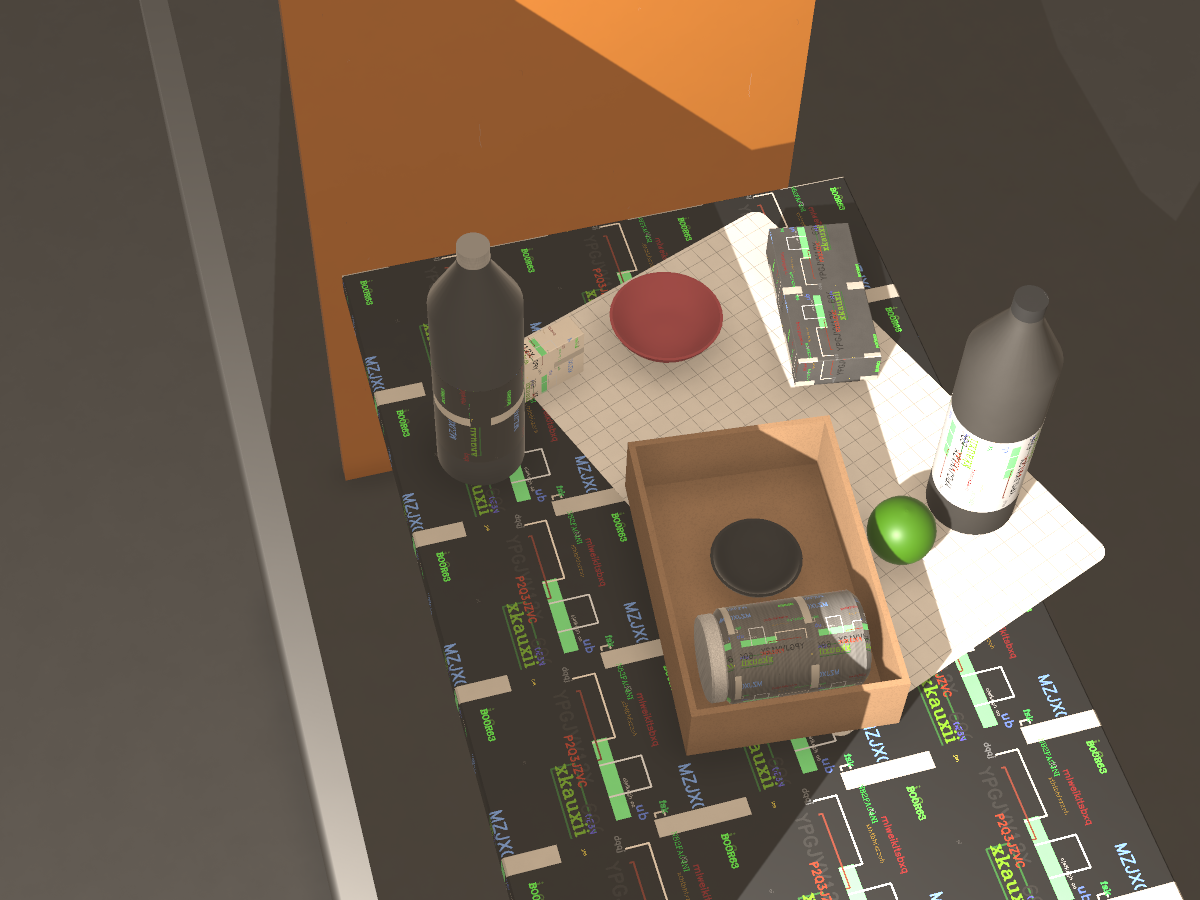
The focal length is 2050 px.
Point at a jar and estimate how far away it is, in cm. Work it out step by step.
Pixel: (782, 647)
Edges: (697, 660), (868, 635)
Apparent size = sqrt((868 - 697)^2 + (660 - 635)^2) = 173 px
Actual size: about 15.5 cm
Depth = focal length * actual size / apparent size = 2050 * 15.5 / 173 = 183.7 cm
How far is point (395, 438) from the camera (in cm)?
205.9
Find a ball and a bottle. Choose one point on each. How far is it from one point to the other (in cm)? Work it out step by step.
Ball: at (901, 530), depth: about 193.7 cm
Bottle: at (995, 416), depth: about 185.2 cm
Difference in the image plane: about 12.9 cm
Depth difference = 193.7 - 185.2 = 8.5 cm
Distance = sqrt(difference in the image plane^2 + depth difference^2) = sqrt(12.9^2 + 8.5^2) = 15.4 cm
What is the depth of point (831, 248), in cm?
216.4
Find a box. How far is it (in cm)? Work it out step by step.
Pixel: (822, 305)
Edges: (779, 313), (865, 295)
Apparent size = sqrt((865 - 779)^2 + (313 - 295)^2) = 88 px
Actual size: about 9.2 cm
Depth = focal length * actual size / apparent size = 2050 * 9.2 / 88 = 214.3 cm
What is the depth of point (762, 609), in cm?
185.5
